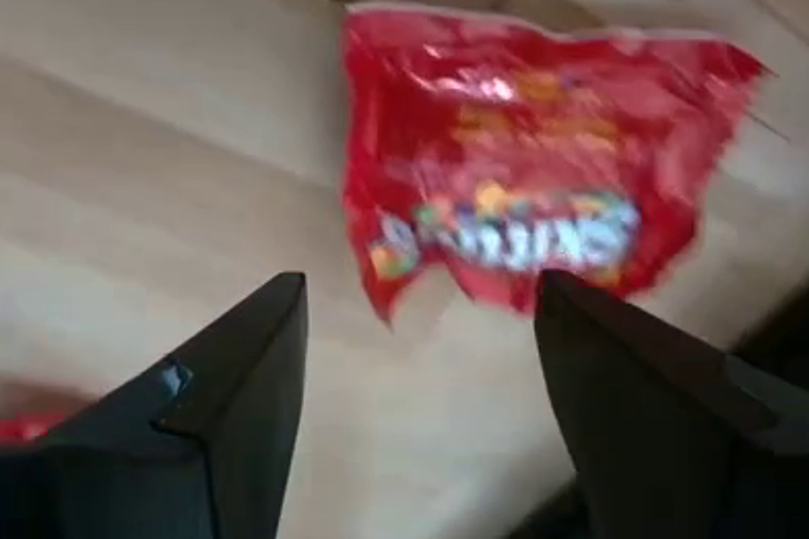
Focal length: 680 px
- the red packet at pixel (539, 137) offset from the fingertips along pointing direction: 29 mm
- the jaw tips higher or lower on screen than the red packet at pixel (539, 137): Lower
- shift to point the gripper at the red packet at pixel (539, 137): Right: 21 mm, up: 21 mm
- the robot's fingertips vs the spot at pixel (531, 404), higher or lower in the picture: Higher
